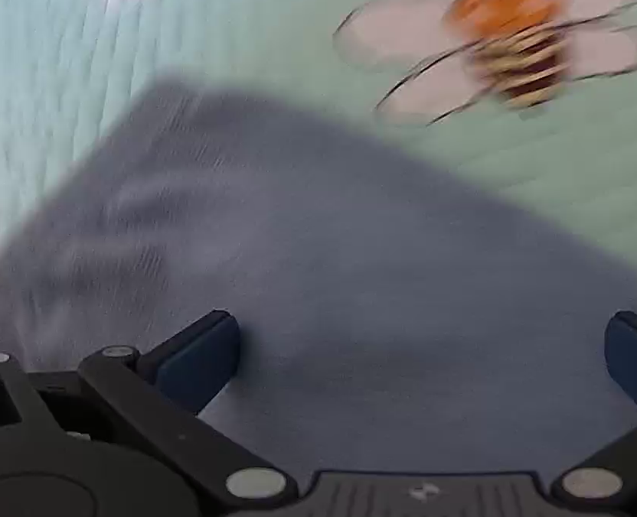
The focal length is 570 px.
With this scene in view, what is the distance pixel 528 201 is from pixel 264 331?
0.097m

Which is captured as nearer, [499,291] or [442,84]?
[499,291]

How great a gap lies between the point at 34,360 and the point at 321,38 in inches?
7.29

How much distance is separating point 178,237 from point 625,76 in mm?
183

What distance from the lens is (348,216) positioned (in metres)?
0.198

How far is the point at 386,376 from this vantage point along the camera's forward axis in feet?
0.546

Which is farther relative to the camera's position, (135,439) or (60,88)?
(60,88)

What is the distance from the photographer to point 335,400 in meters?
0.163

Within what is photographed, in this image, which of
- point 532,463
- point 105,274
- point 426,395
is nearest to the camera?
point 532,463

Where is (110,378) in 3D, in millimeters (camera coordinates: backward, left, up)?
(-88, 35, -20)

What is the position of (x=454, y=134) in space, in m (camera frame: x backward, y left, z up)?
(-0.203, -0.050, 0.046)

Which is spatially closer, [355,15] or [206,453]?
[206,453]

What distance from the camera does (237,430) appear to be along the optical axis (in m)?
0.155

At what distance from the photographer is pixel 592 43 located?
0.203 meters

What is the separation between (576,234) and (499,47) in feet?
0.304

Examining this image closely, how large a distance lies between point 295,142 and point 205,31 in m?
0.107

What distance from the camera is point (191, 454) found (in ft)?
0.233

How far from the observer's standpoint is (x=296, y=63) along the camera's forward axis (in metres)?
0.246

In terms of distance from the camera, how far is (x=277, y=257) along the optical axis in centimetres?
19.8

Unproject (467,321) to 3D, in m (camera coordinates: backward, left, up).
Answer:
(-0.167, -0.044, -0.019)

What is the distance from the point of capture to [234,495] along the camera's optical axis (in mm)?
63

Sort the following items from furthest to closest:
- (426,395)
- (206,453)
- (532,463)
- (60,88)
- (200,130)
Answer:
1. (60,88)
2. (200,130)
3. (426,395)
4. (532,463)
5. (206,453)
